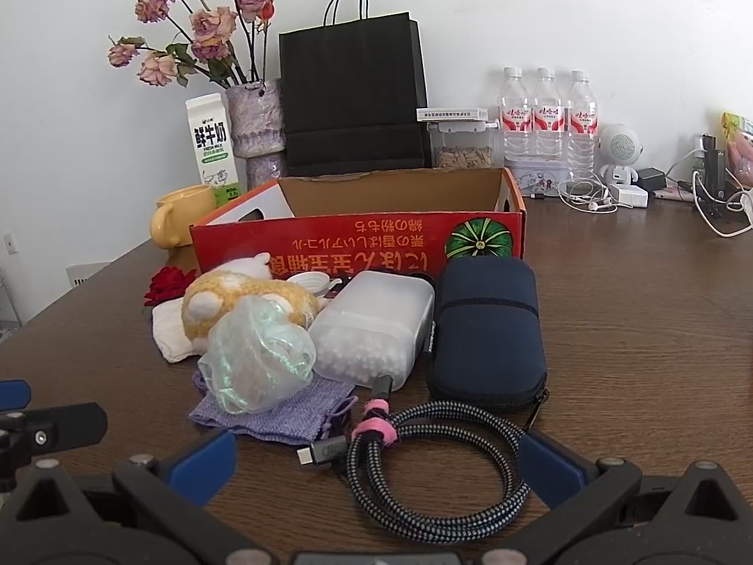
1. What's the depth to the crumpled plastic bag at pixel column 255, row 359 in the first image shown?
224 mm
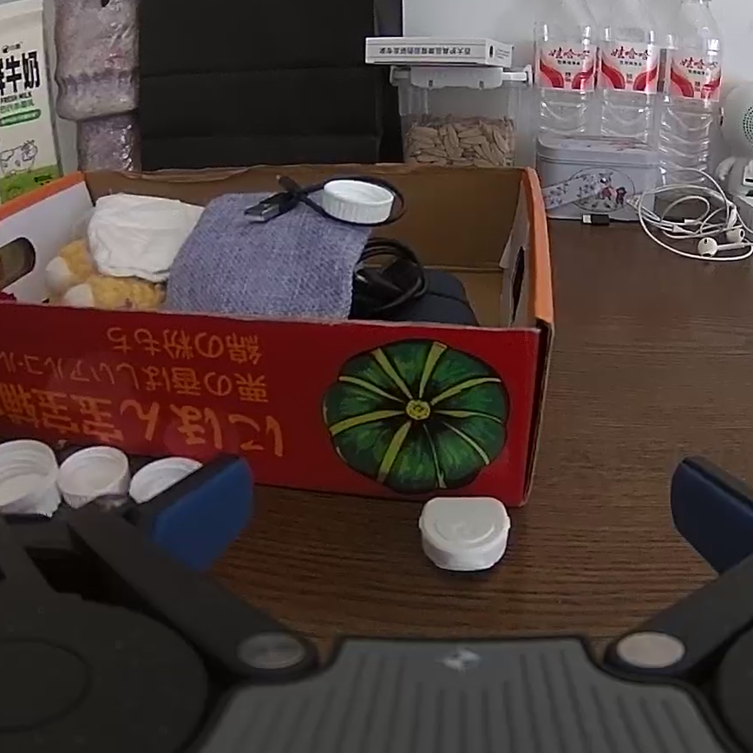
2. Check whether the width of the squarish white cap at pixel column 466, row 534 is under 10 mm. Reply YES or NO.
NO
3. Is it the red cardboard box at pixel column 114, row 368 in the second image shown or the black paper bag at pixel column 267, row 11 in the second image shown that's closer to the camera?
the red cardboard box
